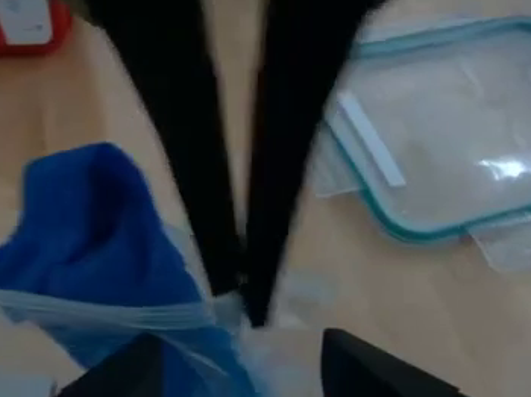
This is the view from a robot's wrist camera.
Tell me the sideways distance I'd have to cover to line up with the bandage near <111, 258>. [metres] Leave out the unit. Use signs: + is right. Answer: -0.033
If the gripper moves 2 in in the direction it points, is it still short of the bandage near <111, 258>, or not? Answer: No.
